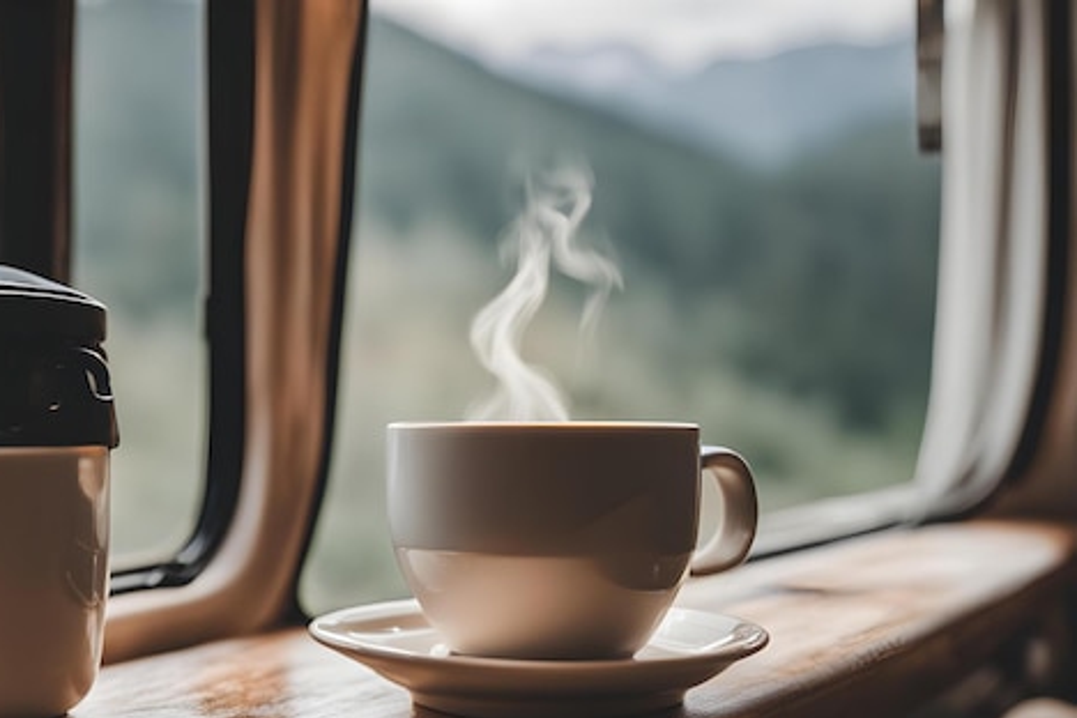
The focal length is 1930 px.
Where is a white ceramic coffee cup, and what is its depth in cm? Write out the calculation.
Pixel: (558, 532)
Opposite edges: (392, 537), (755, 523)
Apparent size = √((755 - 392)² + (537 - 523)²) = 363 px
True size ≈ 12.1 cm
Distance from the camera = focal length · true size / apparent size = 1930 · 12.1 / 363 = 64.3 cm
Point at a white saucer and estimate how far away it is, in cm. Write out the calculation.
Pixel: (539, 680)
Opposite edges: (309, 629), (760, 647)
Apparent size = √((760 - 309)² + (647 - 629)²) = 451 px
True size ≈ 14.9 cm
Distance from the camera = focal length · true size / apparent size = 1930 · 14.9 / 451 = 63.8 cm
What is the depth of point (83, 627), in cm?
63.5
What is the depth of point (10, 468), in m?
0.61
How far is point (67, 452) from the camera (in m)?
0.62
